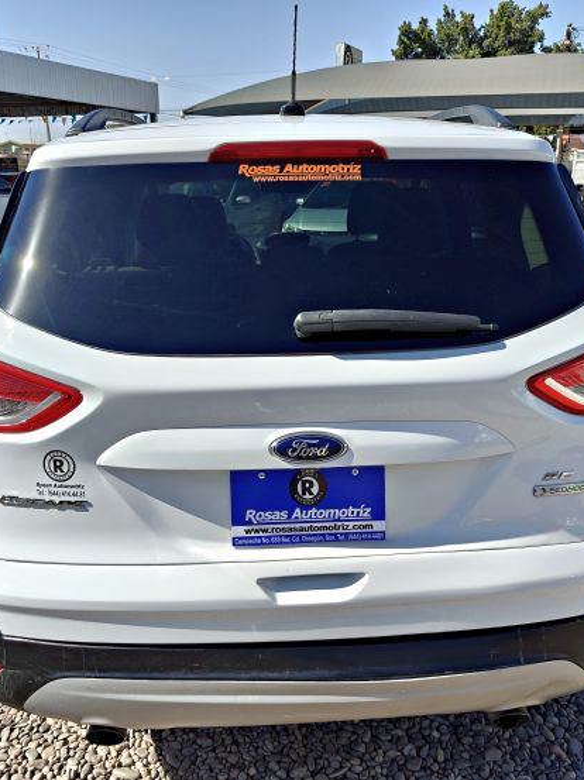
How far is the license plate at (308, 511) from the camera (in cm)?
136.2
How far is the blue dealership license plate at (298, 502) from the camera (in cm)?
136.2
